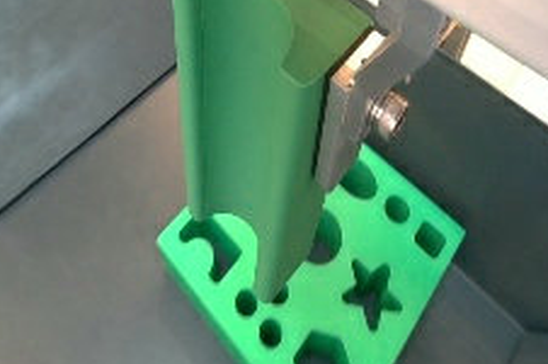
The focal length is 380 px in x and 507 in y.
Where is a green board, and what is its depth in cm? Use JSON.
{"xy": [321, 355], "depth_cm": 39.2}
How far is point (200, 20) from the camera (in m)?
0.132
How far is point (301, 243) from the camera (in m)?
0.165
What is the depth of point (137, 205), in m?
0.478
